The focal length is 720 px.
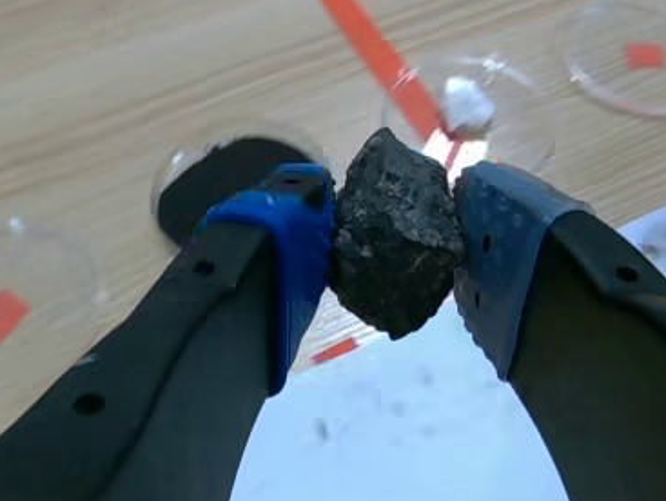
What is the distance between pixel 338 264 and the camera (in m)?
0.133

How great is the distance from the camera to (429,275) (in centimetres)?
12.4

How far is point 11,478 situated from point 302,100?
0.340 metres

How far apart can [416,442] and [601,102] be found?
21.6 cm

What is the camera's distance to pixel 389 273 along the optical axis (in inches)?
4.94

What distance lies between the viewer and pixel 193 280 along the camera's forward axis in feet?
0.326

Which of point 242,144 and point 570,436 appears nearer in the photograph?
point 570,436

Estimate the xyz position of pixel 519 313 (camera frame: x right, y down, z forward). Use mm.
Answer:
(29, 10, 113)

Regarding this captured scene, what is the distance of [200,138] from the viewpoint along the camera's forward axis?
0.375m

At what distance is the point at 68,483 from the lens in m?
0.065

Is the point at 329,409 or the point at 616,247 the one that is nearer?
the point at 616,247

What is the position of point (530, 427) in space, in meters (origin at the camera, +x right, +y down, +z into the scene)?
(0.079, 0.071, 0.292)

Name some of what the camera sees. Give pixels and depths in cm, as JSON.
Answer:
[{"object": "mineral", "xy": [394, 276], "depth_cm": 12.6}]

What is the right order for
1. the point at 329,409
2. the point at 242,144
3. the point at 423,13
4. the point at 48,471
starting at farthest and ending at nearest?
the point at 423,13 > the point at 242,144 > the point at 329,409 > the point at 48,471

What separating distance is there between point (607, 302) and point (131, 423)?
2.31 inches

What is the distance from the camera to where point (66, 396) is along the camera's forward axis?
7.5cm

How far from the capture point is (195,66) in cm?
40.6

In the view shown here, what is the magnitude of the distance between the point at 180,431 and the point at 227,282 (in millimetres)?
24
